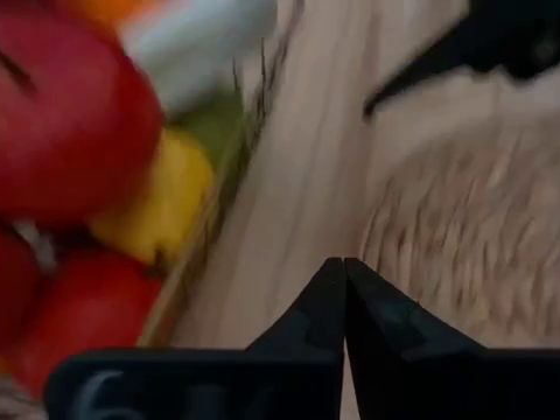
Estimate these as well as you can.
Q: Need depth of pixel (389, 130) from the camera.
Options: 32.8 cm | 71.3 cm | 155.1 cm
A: 32.8 cm
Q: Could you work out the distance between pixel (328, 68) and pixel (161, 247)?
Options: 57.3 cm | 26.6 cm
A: 26.6 cm
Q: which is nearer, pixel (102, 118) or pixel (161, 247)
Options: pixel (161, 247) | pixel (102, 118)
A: pixel (102, 118)
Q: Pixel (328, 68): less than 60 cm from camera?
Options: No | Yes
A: Yes
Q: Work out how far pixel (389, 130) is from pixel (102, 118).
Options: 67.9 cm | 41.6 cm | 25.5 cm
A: 25.5 cm
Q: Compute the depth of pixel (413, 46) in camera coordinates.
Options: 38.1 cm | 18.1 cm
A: 38.1 cm
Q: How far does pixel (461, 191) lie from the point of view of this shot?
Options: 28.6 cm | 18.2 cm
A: 28.6 cm
